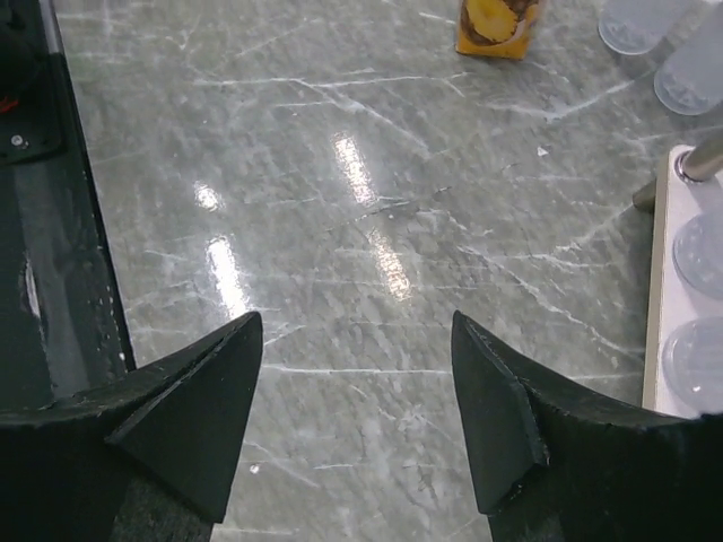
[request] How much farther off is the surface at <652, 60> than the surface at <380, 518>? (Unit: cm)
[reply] 10.0 centimeters
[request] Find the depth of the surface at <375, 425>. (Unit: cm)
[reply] 36.7 centimeters
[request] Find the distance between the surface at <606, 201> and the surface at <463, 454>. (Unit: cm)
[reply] 26.3 centimeters
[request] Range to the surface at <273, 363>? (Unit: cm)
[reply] 38.0 centimeters
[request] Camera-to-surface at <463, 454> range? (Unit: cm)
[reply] 36.0 centimeters
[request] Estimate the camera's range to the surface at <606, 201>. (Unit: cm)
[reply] 41.2 centimeters
